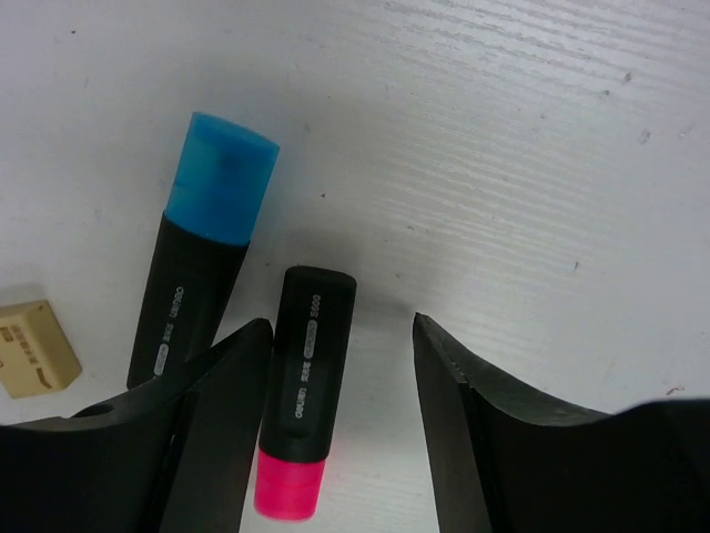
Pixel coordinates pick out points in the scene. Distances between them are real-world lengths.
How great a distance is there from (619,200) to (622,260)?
0.021m

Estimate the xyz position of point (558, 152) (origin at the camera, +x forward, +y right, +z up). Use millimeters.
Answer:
(134, 62, 36)

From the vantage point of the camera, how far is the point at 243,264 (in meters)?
0.150

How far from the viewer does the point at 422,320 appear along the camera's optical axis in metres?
0.140

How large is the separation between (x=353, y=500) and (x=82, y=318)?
134 mm

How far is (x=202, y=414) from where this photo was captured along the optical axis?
3.35 inches

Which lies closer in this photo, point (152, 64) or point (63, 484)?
point (63, 484)

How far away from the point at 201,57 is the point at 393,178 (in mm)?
66

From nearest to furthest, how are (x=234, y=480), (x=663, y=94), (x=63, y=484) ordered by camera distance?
(x=63, y=484) < (x=234, y=480) < (x=663, y=94)

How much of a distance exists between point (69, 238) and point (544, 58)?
160 mm

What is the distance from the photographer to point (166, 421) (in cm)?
7.1

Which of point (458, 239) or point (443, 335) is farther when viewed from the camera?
point (458, 239)

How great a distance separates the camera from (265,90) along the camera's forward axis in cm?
12.8

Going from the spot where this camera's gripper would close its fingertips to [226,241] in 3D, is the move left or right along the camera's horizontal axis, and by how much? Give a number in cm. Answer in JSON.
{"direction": "left", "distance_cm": 3.4}

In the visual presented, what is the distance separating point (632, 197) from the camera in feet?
0.456

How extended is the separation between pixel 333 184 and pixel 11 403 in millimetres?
159

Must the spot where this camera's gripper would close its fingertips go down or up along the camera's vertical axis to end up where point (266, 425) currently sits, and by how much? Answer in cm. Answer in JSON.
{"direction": "down", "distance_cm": 3.9}

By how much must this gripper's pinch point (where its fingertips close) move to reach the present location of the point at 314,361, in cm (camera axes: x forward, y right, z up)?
(0.0, -0.9, -1.2)

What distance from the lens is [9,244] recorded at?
148 millimetres

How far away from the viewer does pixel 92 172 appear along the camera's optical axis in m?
0.138

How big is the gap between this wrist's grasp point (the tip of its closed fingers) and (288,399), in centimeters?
3.3

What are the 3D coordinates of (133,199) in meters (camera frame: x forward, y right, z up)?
(0.142, -0.073, 0.023)

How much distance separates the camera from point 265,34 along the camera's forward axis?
4.82 inches

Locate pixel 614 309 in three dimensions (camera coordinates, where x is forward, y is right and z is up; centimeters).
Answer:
(15.4, 9.1, -1.4)

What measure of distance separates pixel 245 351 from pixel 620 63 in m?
0.133

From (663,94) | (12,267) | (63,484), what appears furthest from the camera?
(12,267)
